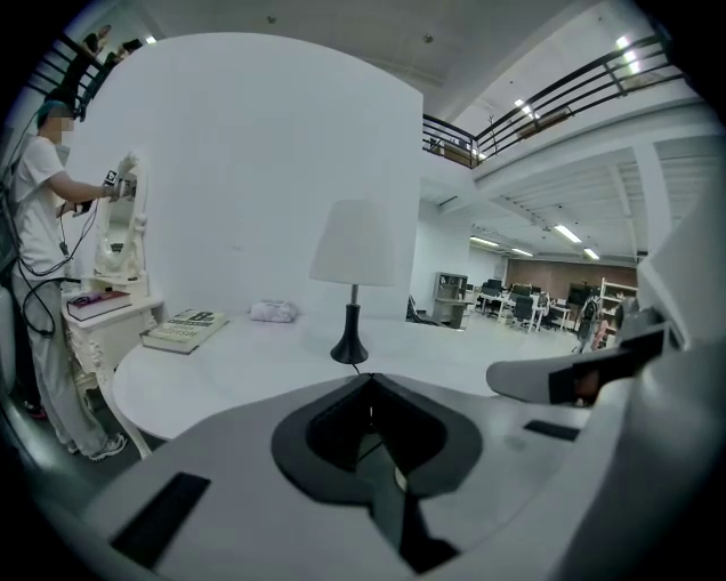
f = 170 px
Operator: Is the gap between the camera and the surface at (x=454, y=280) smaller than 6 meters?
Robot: Yes
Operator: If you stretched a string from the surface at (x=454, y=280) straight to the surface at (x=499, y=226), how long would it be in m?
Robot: 2.05
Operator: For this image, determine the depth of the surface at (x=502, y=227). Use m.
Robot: 3.65
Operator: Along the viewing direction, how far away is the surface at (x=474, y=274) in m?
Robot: 4.20
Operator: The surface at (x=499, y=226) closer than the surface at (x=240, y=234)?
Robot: No
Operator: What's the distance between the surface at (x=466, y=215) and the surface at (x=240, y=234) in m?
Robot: 4.50
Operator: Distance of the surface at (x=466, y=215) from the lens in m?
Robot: 3.59
